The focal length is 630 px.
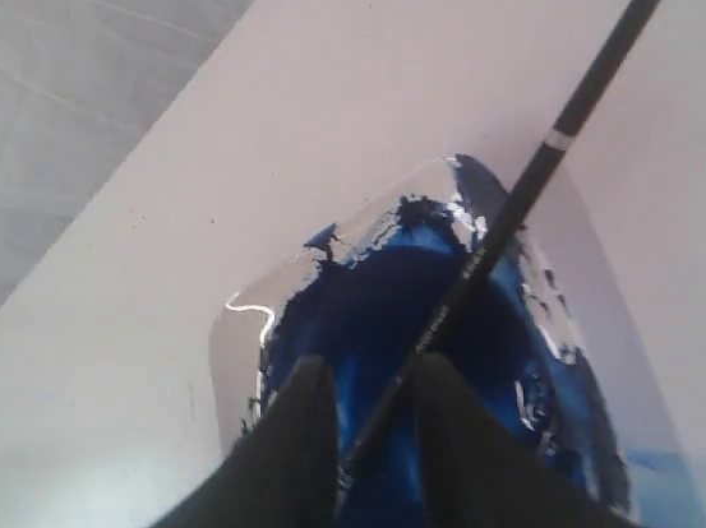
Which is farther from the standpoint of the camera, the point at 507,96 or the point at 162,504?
the point at 162,504

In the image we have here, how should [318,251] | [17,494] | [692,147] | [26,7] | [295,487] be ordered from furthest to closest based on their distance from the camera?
[17,494]
[26,7]
[318,251]
[692,147]
[295,487]

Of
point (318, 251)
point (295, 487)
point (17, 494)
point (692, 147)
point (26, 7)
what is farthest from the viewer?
point (17, 494)

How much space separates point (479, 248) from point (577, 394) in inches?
2.85

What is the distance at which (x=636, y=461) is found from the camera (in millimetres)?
231

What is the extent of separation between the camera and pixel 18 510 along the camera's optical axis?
62.9cm

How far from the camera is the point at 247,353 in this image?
40.3 centimetres

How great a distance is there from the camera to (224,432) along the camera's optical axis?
1.334 ft

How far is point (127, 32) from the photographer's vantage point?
0.57 meters

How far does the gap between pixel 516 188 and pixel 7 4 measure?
1.552 feet

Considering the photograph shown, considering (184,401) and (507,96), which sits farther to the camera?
(184,401)

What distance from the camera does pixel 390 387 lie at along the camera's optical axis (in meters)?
0.31

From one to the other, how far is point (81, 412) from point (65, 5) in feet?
1.16

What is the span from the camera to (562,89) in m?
0.27

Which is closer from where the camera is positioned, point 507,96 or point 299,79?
point 507,96

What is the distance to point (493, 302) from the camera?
0.27 m

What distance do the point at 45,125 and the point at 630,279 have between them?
61.9 cm

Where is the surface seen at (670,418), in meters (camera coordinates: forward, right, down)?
(0.224, 0.111, 0.054)

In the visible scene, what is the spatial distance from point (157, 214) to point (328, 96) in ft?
0.71

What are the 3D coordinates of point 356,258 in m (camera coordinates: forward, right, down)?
(0.340, 0.002, -0.003)

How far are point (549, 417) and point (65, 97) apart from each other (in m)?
0.58

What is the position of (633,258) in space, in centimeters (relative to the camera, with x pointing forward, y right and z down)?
(24.0, 10.7, -0.2)

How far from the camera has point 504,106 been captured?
29.2 centimetres
